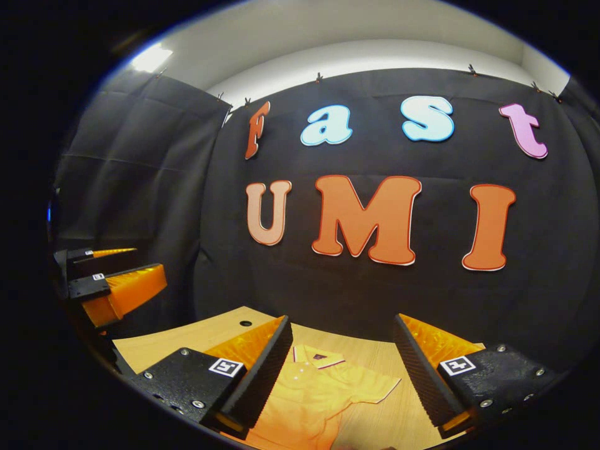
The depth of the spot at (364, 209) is 62 centimetres.
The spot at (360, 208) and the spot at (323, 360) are 57 centimetres apart.
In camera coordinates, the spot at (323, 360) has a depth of 48 centimetres.
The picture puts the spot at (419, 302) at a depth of 53 centimetres.
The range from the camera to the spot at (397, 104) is 57 centimetres.
